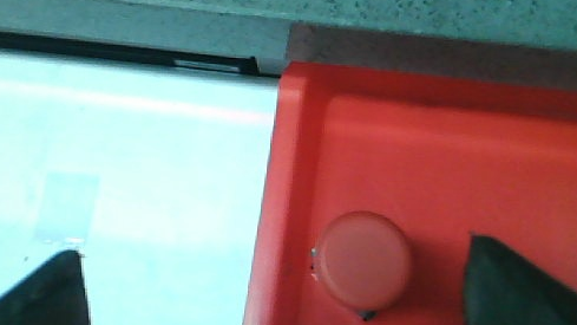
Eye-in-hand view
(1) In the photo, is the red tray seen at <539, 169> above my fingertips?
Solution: yes
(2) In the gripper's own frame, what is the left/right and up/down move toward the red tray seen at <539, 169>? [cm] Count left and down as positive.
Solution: [-13.7, 5.6]
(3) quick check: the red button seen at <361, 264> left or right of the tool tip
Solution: right
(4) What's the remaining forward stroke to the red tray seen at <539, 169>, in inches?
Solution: 7.2
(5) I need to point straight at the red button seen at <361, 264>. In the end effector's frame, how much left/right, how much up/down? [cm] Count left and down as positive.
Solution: [-3.2, 6.0]
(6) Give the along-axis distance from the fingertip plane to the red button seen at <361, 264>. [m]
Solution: 0.099
